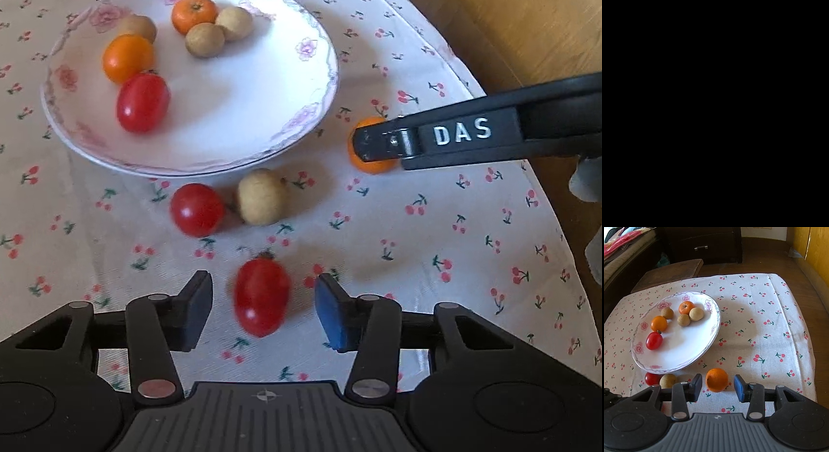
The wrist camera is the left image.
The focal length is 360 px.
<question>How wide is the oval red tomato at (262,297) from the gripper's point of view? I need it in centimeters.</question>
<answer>about 2.4 centimeters</answer>
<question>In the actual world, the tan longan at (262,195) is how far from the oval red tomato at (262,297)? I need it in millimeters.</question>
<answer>about 56 millimeters</answer>
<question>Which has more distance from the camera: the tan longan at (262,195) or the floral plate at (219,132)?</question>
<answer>the floral plate</answer>
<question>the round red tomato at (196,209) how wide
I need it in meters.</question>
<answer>about 0.027 meters</answer>
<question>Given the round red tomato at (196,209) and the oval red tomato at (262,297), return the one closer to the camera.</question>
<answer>the oval red tomato</answer>
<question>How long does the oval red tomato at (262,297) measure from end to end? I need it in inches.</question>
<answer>about 1.4 inches</answer>
